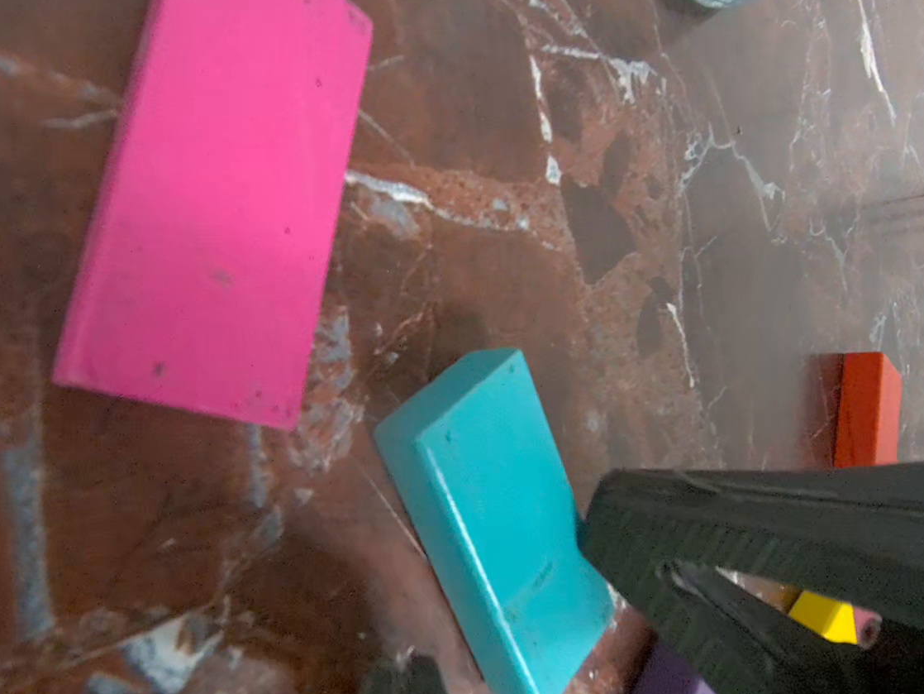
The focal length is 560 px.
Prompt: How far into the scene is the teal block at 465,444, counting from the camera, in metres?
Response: Close to 0.10 metres.

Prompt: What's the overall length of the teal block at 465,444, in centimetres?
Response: I'd say 6 centimetres.

